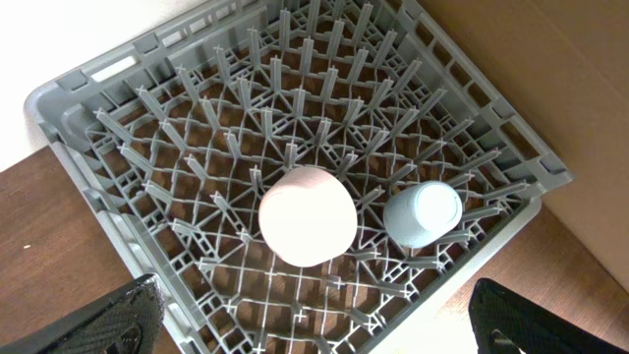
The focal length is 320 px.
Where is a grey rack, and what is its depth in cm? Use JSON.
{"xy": [267, 87], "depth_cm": 49.2}
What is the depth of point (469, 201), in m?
0.481
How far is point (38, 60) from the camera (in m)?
0.341
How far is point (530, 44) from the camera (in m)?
0.370
